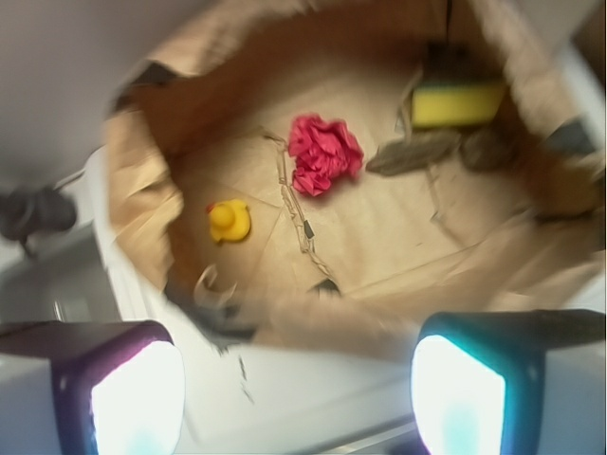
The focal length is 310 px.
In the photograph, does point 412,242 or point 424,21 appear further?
point 412,242

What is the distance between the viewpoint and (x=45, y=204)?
0.855 feet

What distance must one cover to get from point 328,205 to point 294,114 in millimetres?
82

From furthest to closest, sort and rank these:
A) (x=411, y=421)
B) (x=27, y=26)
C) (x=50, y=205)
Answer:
(x=50, y=205)
(x=411, y=421)
(x=27, y=26)

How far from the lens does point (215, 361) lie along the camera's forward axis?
9.64 inches

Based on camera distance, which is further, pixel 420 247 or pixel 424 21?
pixel 420 247

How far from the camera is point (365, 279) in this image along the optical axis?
237 mm

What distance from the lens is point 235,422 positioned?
0.24 m

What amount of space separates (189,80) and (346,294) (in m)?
0.19

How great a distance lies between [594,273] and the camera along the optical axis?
11.6 centimetres

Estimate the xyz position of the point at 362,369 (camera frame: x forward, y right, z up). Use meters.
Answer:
(0.229, 0.055, -0.101)

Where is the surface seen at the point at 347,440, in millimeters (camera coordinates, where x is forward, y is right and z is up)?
(224, 44, -155)

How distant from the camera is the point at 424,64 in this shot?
235 mm

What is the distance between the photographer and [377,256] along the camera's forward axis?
0.24 meters

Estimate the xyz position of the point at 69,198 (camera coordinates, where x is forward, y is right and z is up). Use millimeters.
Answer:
(291, -211, 32)

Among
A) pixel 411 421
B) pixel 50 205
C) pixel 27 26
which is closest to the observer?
pixel 27 26

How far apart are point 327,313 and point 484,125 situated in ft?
0.61

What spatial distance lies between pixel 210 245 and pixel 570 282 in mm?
226

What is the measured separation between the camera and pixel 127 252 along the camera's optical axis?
15.4 cm

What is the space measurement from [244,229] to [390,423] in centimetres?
18.0

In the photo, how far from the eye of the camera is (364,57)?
0.25 meters

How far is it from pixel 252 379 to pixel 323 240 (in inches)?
4.78

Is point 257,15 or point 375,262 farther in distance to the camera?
point 375,262
